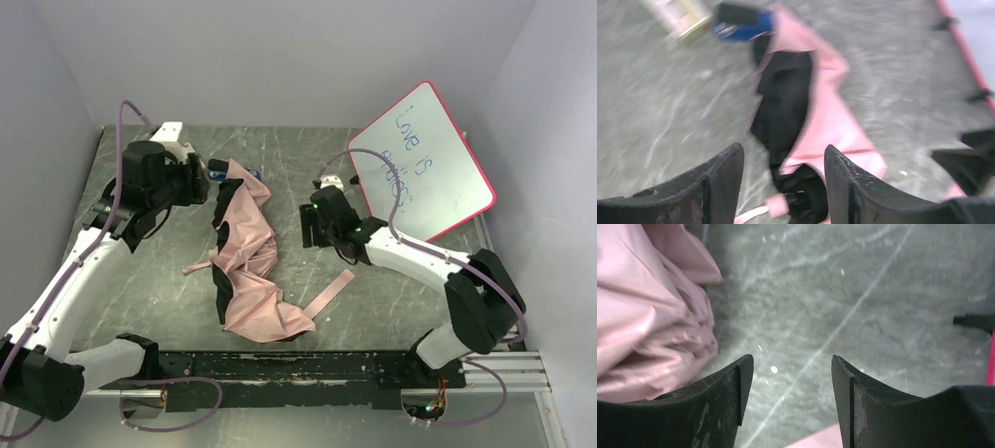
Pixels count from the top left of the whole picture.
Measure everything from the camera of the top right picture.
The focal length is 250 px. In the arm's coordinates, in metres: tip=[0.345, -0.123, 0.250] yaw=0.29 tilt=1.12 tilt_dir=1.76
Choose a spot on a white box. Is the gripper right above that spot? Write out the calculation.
White box: pixel (670, 5)
Where the gripper would land: (759, 163)
Offset right in the image ≈ -0.141 m
Offset up in the image ≈ 0.224 m
Image right, in the arm's axes = (cos(yaw), sin(yaw)) = (cos(0.29), sin(0.29)) = (0.958, 0.286)
Image up, in the arm's axes = (-sin(yaw), cos(yaw)) = (-0.286, 0.958)
Move = offset right · image right + offset up · image up = -0.141 · (0.958, 0.286) + 0.224 · (-0.286, 0.958) = (-0.199, 0.174) m
Target = tip + move = (0.345, -0.123) + (-0.199, 0.174) = (0.146, 0.051) m
Distance to move = √((-0.199)² + 0.174²) = 0.264 m
Lined up (within 0.02 m)? 0.264 ≥ 0.02, so no
